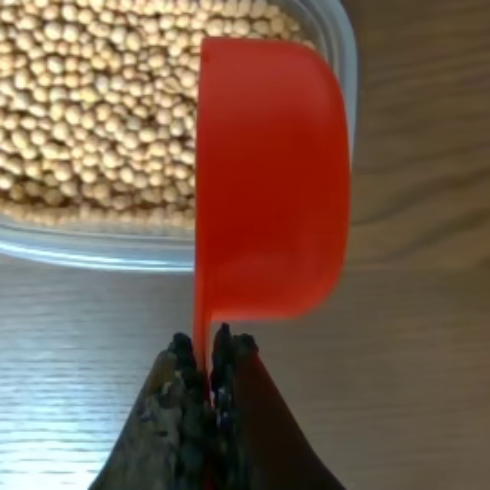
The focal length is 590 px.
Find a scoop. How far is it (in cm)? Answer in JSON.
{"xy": [274, 135], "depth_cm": 10.1}
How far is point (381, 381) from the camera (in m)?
0.300
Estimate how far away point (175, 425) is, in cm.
7.3
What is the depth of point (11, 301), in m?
0.290
